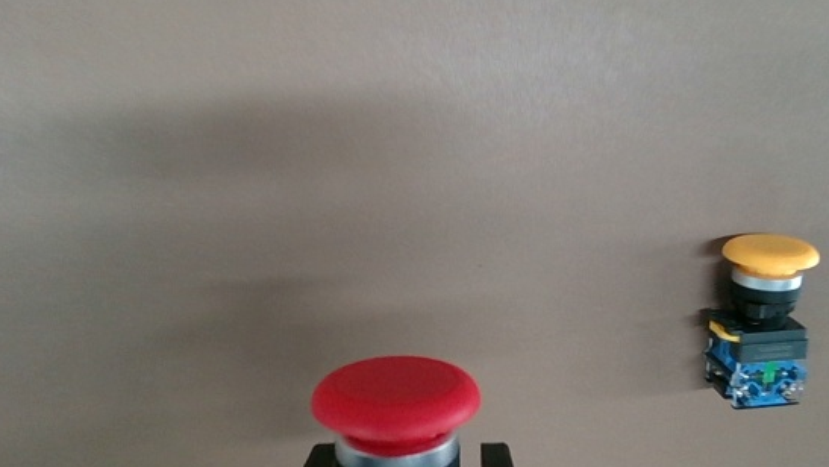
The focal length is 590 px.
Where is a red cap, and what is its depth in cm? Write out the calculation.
Position in the image: (393, 405)
Edge pixels: (312, 406), (478, 406)
Size in the image = 478 - 312 = 166 px
Real size ~ 3.7 cm
Distance = focal length * real size / size in the image = 590 * 3.7 / 166 = 13.2 cm
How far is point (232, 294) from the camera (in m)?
0.268
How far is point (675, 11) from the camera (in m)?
0.249
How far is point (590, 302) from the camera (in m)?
0.282
